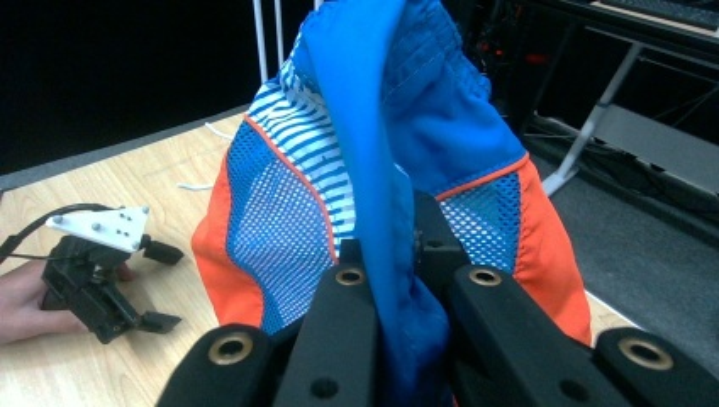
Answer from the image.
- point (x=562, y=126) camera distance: 1.96m
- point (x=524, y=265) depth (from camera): 0.13m
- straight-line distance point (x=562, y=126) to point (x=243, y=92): 1.66m
